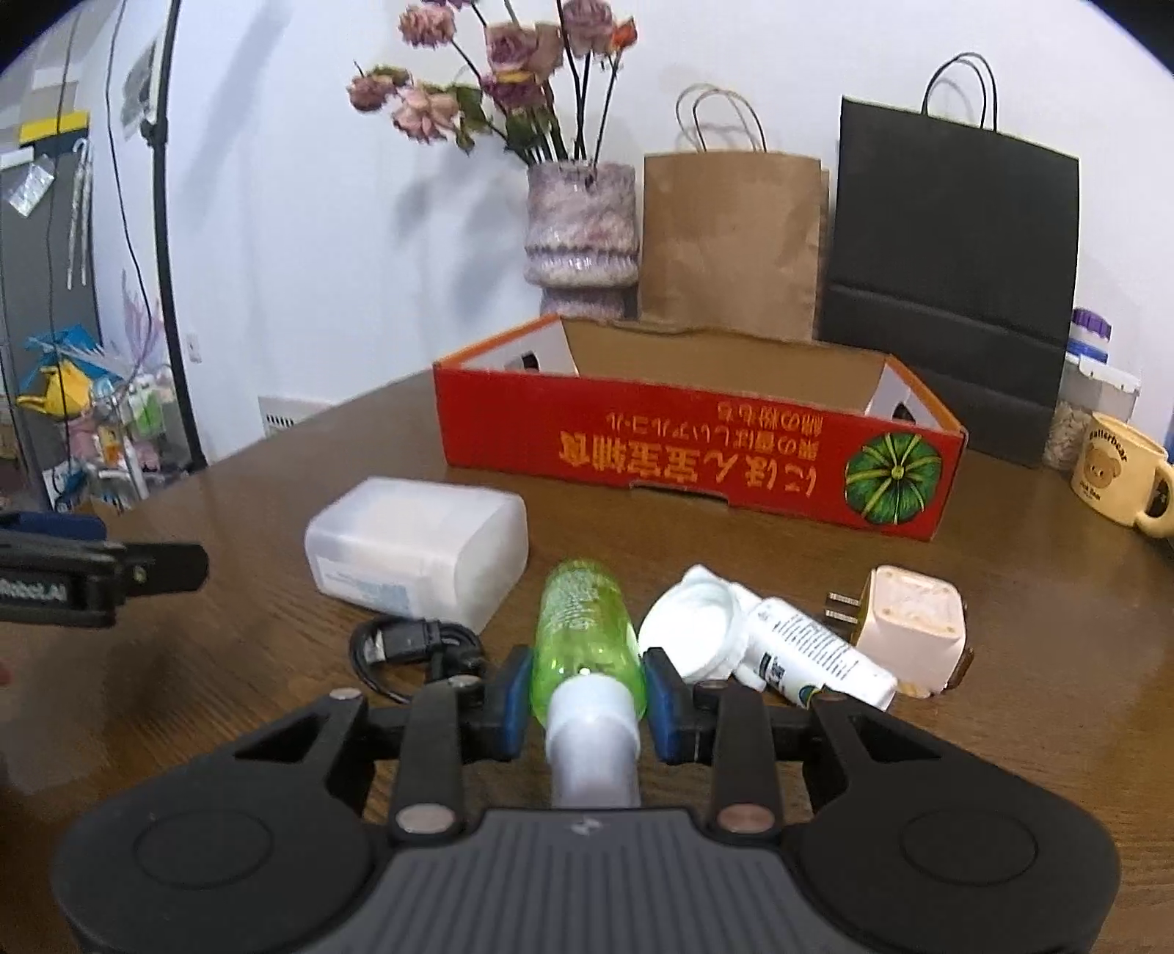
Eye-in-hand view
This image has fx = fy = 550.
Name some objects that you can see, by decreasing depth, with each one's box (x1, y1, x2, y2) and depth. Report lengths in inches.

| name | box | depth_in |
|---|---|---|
| flower vase | [525, 162, 639, 318] | 20.8 |
| brown paper bag | [639, 87, 828, 341] | 20.1 |
| black paper bag | [820, 74, 1079, 465] | 14.8 |
| red cardboard box | [434, 316, 966, 539] | 10.7 |
| white plastic lid | [638, 567, 748, 684] | 8.1 |
| translucent plastic container | [305, 478, 528, 633] | 7.8 |
| black cable | [349, 615, 486, 704] | 7.6 |
| white power adapter | [825, 565, 973, 697] | 7.0 |
| white plastic lid | [545, 673, 641, 809] | 3.9 |

